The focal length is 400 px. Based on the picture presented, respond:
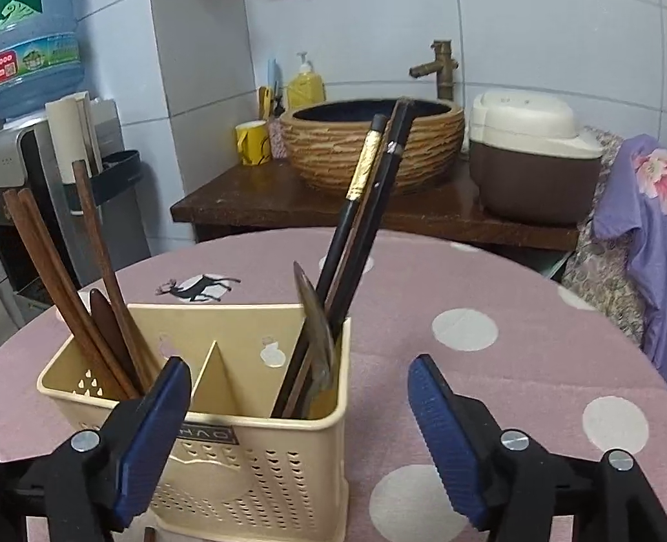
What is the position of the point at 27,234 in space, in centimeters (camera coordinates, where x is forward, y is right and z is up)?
(15.5, -15.2, 1.7)

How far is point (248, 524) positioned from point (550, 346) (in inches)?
12.62

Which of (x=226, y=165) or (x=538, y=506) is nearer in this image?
(x=538, y=506)

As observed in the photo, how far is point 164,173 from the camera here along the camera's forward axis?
827 mm

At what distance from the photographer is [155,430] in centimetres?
8.3

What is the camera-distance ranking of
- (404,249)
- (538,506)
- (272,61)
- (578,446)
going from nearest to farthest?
1. (538,506)
2. (578,446)
3. (404,249)
4. (272,61)

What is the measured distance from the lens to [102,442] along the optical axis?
69 millimetres

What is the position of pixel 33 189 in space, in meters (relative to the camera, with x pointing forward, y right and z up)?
(0.595, -0.577, 0.155)

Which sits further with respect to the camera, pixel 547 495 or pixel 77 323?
pixel 77 323

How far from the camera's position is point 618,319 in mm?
560

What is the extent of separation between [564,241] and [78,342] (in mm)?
655

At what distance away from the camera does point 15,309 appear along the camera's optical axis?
83.3 centimetres

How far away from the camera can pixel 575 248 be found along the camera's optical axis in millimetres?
574

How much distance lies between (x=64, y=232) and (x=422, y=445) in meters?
0.774

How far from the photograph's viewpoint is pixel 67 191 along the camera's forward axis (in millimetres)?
646

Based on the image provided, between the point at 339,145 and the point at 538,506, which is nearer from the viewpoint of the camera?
the point at 538,506

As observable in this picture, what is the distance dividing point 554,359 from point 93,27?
3.469 ft

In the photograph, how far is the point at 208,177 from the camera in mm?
914

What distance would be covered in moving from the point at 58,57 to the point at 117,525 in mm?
904

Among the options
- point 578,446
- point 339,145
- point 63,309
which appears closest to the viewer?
point 63,309

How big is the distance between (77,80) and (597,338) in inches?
41.19

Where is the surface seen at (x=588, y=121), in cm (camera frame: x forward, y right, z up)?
(84.4, 68.9, 38.5)

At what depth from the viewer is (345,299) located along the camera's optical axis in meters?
0.175
